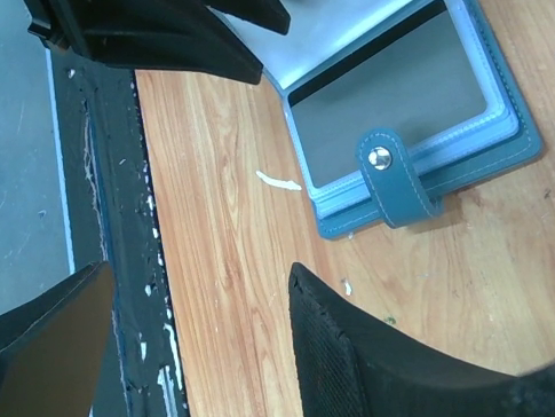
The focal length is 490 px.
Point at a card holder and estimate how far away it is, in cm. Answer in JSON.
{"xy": [410, 122], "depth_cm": 21.0}
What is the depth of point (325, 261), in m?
0.251
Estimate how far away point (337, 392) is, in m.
0.085
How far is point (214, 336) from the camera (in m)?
0.307
